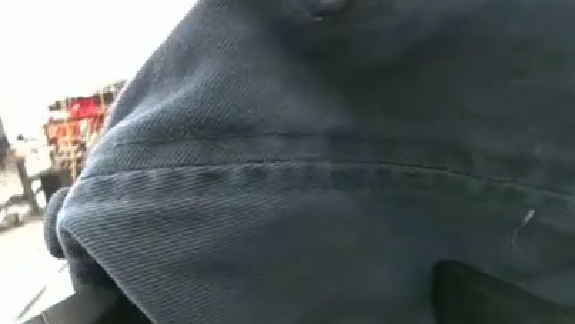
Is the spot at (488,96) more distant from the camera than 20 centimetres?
No
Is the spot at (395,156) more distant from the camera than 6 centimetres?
Yes
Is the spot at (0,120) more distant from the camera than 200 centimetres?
Yes
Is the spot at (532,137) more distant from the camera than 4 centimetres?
Yes
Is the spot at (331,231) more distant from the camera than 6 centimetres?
Yes
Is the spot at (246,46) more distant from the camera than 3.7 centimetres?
Yes
